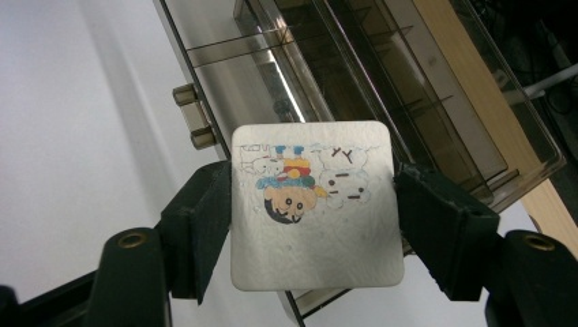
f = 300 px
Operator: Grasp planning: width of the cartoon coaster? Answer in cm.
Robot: 5.0 centimeters
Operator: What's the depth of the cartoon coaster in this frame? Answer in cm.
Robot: 8.9 centimeters
